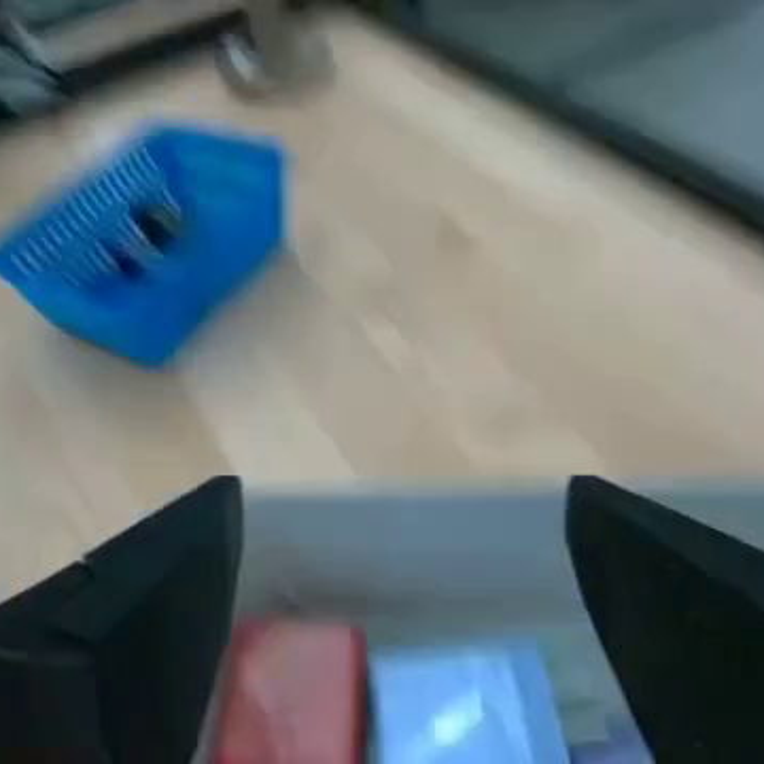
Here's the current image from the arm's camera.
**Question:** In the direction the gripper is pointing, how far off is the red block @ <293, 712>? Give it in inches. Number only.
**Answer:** 2.5

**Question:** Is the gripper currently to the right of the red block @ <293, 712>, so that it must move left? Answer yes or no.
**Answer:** Yes.

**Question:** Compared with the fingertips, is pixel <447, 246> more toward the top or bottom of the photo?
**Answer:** Top.

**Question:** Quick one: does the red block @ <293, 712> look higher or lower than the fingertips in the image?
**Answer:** Lower.

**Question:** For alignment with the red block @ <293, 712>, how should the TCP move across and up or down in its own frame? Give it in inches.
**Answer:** 0.9 left, then 4.3 down

